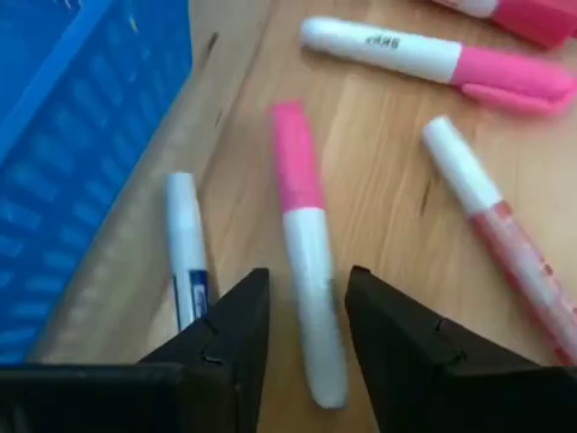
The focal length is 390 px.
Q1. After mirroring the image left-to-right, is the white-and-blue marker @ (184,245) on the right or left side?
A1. right

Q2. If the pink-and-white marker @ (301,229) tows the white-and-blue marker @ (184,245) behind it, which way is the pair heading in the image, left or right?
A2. right

